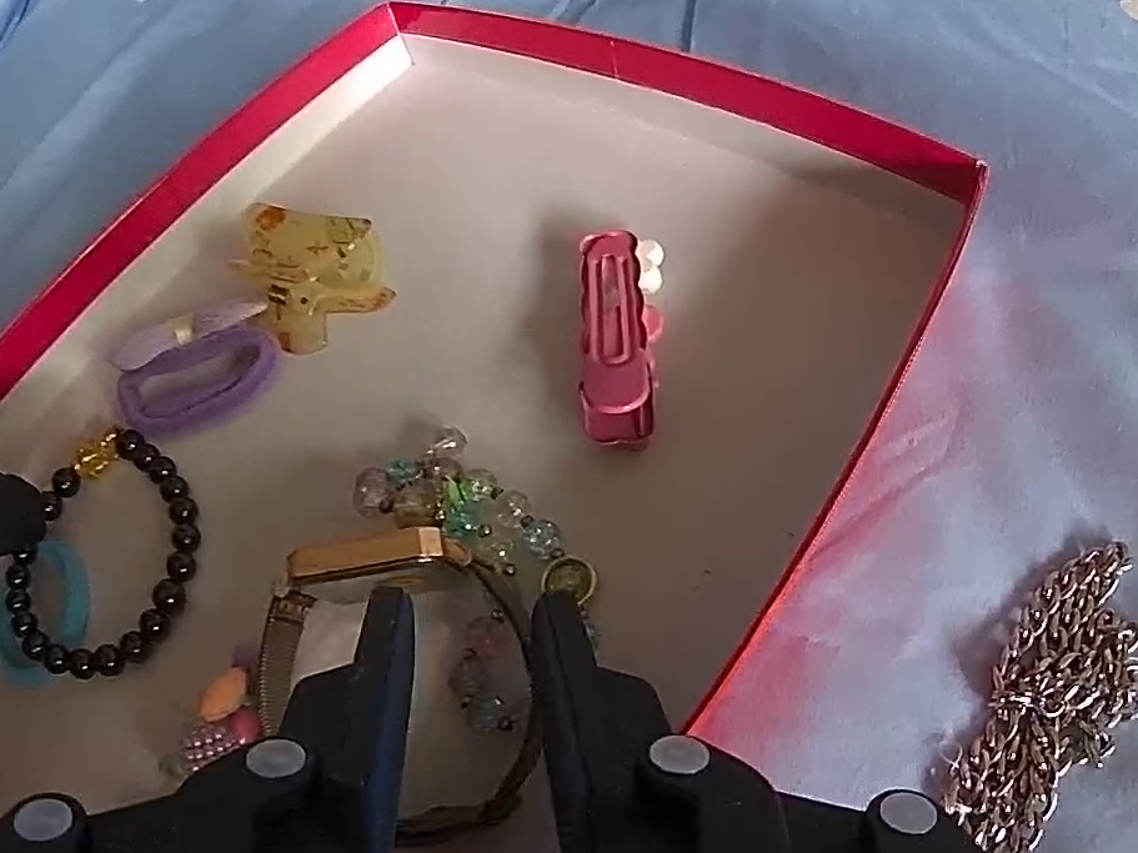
Prompt: Is the pink clip more than 4 cm wide? Reply YES or NO.
Response: NO.

Prompt: Which direction, right or left, would a robot push the red-rimmed tray seen at (691, 68) to get it to the gold watch?
Response: Left.

Prompt: Compared with the pink clip, is the gold watch on the right or the left in the picture?
Response: Left.

Prompt: Considering only the image's vertical axis, to reach the gold watch, which way does the red-rimmed tray seen at (691, 68) need to move?
Response: Down.

Prompt: Using the gold watch as the origin, is the pink clip up or down along the image's vertical axis?
Response: Up.

